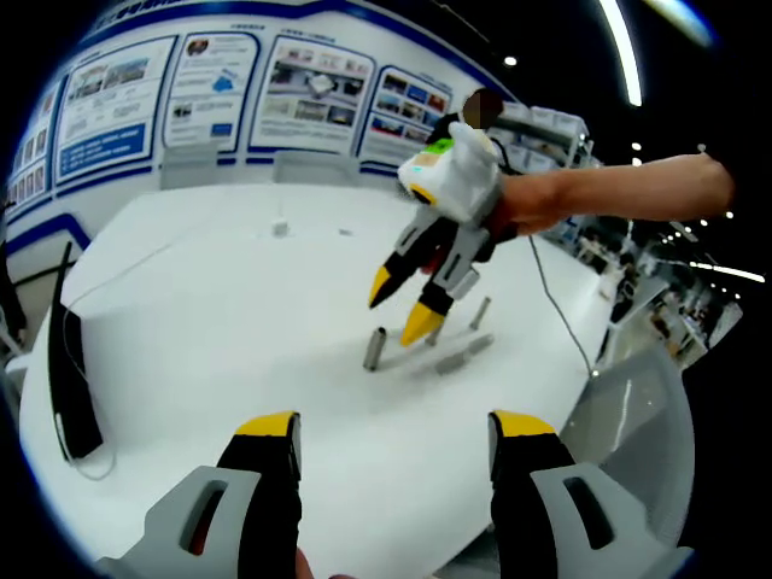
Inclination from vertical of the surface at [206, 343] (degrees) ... 90
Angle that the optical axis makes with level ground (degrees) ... 30
